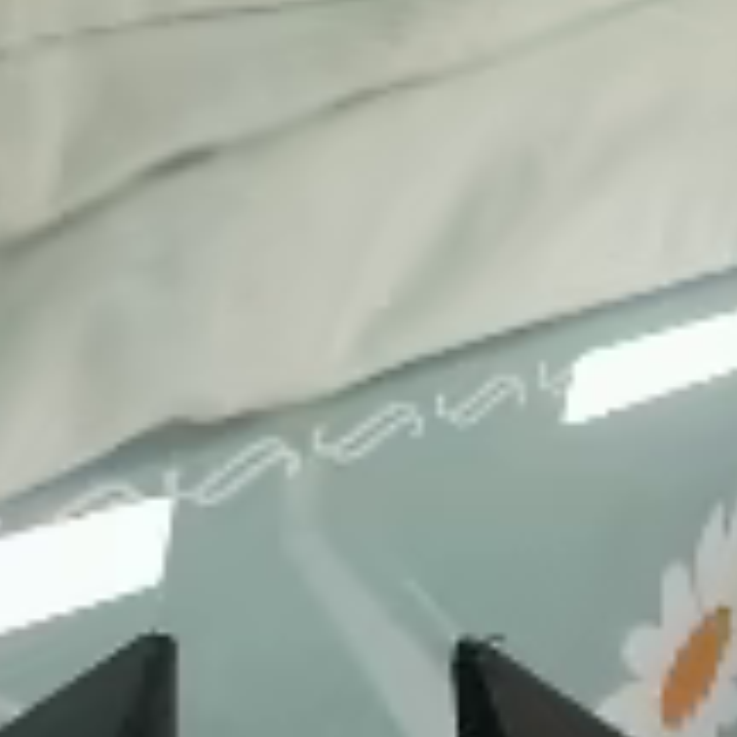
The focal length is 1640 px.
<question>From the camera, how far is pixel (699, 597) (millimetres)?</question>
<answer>456</answer>
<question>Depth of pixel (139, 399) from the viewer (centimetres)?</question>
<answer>24.1</answer>
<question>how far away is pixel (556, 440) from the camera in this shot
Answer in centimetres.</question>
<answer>35.2</answer>
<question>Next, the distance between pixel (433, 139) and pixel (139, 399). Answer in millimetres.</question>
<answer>70</answer>
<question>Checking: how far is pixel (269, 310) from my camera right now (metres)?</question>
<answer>0.257</answer>
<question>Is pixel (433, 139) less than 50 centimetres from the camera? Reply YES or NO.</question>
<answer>YES</answer>
